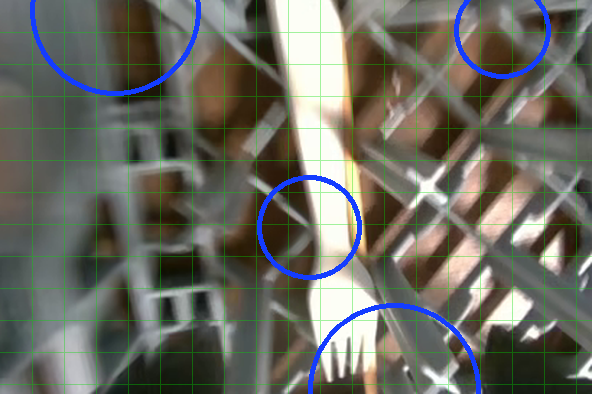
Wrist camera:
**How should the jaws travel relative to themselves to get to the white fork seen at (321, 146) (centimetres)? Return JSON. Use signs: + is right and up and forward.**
{"right_cm": -1.1, "up_cm": 0.9, "forward_cm": 8.8}

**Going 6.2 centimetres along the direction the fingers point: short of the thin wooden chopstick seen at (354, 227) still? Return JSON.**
{"result": true}

